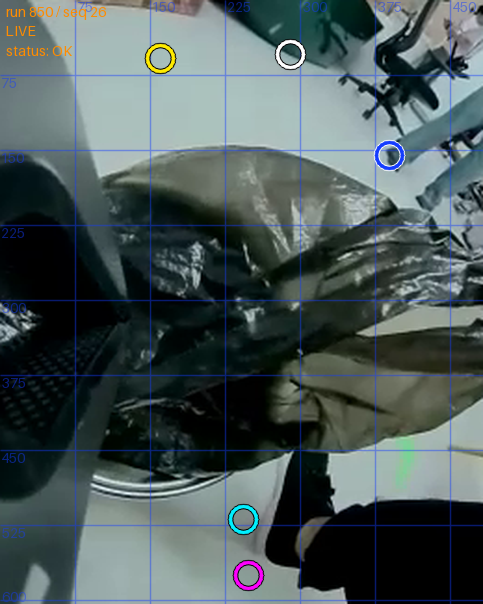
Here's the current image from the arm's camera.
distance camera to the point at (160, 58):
0.81 m
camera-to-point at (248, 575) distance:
0.40 m
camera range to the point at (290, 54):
1.46 m
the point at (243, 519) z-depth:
0.44 m
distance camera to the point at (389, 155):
1.54 m
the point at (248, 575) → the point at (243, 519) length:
0.12 m
